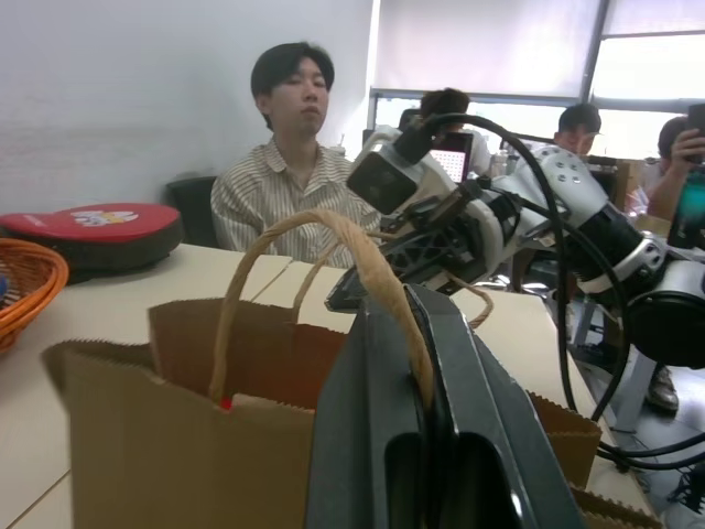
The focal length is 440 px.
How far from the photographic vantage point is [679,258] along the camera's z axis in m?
0.340

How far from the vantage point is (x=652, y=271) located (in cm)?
33.1

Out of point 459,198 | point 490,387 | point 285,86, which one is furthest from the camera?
point 285,86

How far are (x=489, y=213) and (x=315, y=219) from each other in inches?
8.37

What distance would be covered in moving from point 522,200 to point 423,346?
0.877ft

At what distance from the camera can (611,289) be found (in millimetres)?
340

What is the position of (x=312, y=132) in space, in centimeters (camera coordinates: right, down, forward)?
(-9.9, -30.3, 98.3)

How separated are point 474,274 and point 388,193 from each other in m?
0.082

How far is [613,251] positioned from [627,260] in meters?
0.012

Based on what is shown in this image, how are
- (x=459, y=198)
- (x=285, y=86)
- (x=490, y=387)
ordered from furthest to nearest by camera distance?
(x=285, y=86) → (x=459, y=198) → (x=490, y=387)

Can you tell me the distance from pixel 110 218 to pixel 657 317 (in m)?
0.820

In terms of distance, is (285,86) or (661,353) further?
(285,86)

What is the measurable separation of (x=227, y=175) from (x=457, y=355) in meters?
0.997

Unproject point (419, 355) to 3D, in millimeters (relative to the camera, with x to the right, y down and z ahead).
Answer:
(9, 13, 65)

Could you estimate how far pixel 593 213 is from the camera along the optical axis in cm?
33.2

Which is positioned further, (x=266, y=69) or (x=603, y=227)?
(x=266, y=69)

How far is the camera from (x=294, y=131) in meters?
0.972

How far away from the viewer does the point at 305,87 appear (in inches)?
37.29

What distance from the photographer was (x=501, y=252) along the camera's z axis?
0.299 metres

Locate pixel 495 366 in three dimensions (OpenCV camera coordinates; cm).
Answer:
(2.2, 1.6, 6.7)

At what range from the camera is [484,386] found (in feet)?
0.206

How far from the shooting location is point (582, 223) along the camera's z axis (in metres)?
0.334

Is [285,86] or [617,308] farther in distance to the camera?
[285,86]
